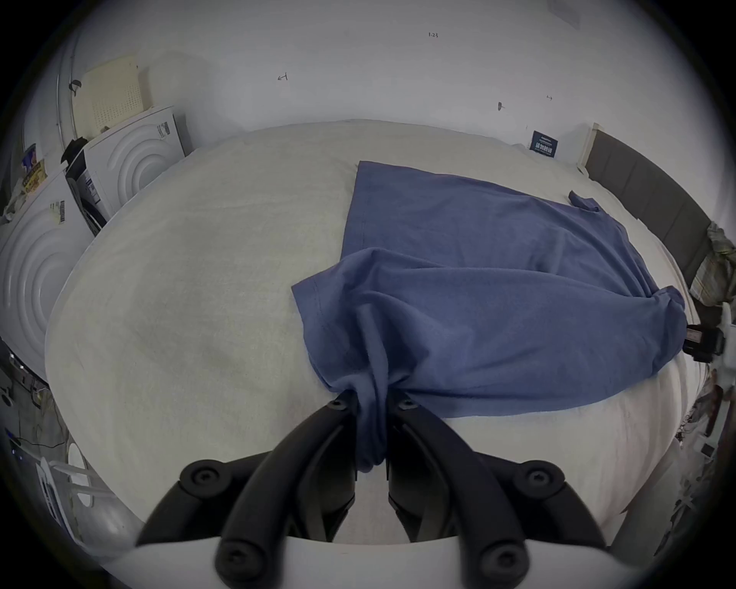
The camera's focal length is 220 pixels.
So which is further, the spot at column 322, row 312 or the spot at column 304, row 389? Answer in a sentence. The more distant is the spot at column 322, row 312.
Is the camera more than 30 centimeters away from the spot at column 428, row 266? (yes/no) no
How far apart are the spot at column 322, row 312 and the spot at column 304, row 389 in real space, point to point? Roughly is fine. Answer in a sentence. They're about 5 centimeters apart.
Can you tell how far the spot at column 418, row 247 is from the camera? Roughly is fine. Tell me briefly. 19 centimeters from the camera.
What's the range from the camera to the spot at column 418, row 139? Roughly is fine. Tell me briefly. Estimated at 48 centimeters.
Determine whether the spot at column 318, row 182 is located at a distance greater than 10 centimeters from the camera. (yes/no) yes
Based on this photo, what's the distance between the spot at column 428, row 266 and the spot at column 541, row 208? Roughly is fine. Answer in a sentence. It's about 26 centimeters.
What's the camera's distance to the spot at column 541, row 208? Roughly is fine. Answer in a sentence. It's roughly 25 centimeters from the lens.
